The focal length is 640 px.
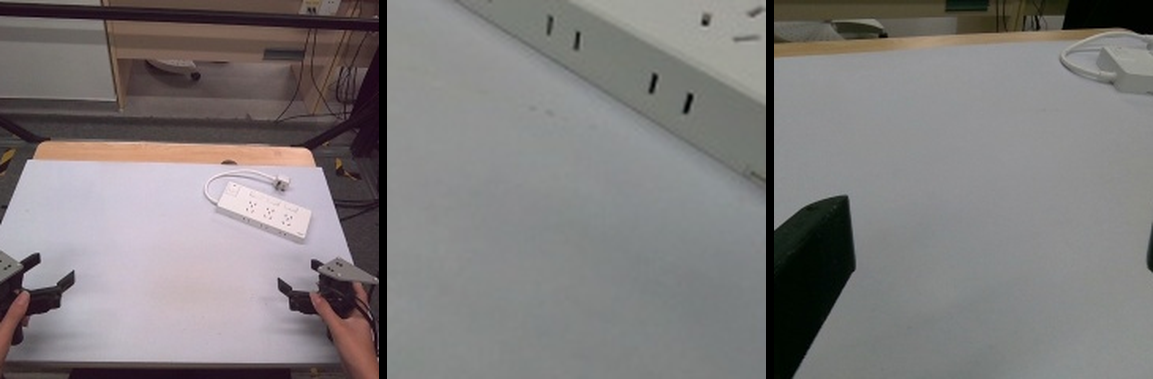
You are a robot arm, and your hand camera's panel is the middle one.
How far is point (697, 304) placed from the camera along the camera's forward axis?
157 millimetres

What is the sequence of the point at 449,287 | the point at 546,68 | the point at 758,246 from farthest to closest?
the point at 546,68 → the point at 758,246 → the point at 449,287

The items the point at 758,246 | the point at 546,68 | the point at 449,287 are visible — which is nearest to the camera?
the point at 449,287

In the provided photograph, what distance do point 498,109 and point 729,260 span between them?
83mm

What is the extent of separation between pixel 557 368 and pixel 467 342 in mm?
21

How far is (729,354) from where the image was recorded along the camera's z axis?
0.485 ft

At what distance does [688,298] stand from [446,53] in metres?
0.122

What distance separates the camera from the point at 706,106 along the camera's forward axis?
7.46 inches

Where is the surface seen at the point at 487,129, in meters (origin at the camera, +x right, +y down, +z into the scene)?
(-0.028, -0.018, 0.195)

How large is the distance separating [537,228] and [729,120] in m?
0.061

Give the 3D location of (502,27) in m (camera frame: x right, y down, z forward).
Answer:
(-0.028, -0.059, 0.235)

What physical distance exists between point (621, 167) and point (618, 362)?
64 millimetres

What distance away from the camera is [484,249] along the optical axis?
16.1 centimetres

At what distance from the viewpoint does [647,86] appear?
0.660 ft

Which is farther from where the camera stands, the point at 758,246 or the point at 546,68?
the point at 546,68

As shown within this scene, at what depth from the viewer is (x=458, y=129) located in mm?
194

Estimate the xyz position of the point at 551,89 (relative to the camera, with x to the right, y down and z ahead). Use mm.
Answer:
(-9, -33, 213)

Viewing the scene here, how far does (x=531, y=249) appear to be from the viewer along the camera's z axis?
0.163 meters

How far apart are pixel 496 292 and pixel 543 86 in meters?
0.085

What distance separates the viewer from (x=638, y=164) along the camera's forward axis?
190 millimetres

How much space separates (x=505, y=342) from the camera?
0.142 m

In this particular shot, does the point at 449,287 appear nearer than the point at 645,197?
Yes
